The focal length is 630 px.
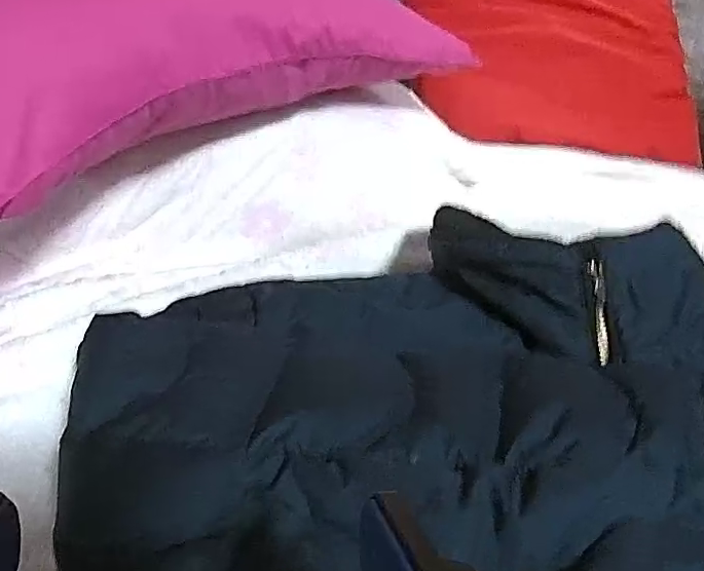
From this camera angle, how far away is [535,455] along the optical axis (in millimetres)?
213

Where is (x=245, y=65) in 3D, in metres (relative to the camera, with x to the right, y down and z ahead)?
(-0.062, -0.140, 0.377)

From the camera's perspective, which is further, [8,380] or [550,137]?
[550,137]

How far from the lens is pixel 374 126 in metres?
0.496

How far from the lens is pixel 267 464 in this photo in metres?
0.203

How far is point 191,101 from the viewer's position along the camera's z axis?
0.374 m

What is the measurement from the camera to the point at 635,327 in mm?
312

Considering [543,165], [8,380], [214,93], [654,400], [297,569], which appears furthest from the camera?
[543,165]

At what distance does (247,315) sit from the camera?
0.309 m

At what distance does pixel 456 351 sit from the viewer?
0.972ft

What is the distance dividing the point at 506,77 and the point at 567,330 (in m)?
0.453

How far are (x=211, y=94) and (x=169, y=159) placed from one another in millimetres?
78

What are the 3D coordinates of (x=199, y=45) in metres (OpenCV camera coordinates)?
(-0.087, -0.149, 0.361)

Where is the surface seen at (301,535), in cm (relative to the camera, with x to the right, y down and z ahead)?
(-1.3, 7.7, 18.5)

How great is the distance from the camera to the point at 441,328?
12.49 inches

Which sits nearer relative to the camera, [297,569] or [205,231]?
[297,569]

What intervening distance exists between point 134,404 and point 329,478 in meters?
0.085

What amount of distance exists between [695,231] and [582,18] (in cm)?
34.8

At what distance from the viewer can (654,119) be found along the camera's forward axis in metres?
0.695

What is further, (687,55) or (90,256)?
(687,55)

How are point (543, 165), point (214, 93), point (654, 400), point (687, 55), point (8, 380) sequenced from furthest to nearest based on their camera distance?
point (687, 55)
point (543, 165)
point (214, 93)
point (8, 380)
point (654, 400)

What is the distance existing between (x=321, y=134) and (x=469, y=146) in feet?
0.592

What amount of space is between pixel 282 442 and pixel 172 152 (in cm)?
29.2
